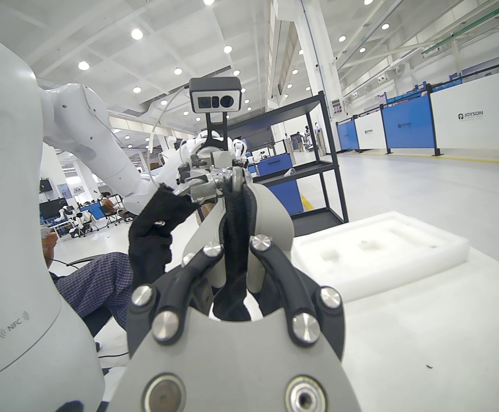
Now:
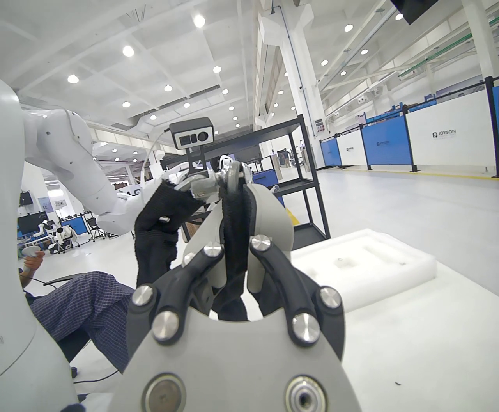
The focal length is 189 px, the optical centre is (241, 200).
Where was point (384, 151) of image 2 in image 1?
[406, 133]
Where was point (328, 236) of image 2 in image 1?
[346, 221]
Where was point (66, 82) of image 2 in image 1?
[77, 69]
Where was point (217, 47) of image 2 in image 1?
[227, 25]
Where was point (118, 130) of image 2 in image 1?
[130, 116]
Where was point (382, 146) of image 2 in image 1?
[403, 128]
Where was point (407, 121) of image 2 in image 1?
[432, 101]
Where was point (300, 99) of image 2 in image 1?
[316, 78]
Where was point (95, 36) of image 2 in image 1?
[104, 19]
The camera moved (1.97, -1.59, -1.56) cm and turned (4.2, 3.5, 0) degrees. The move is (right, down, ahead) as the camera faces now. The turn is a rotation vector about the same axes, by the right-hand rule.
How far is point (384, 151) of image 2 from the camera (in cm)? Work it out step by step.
Same point in image 1: (406, 133)
Lens distortion: too large to triangulate
Depth by eye ≈ 361.9 cm
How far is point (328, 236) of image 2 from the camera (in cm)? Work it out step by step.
Same point in image 1: (346, 221)
Lens distortion: small
Corrected for the turn = (346, 221) rotated by (-4.2, -3.5, 0) degrees = (332, 234)
Shift in x = 332 - 328 = 4 px, too small to triangulate
Depth by eye ≈ 96.5 cm
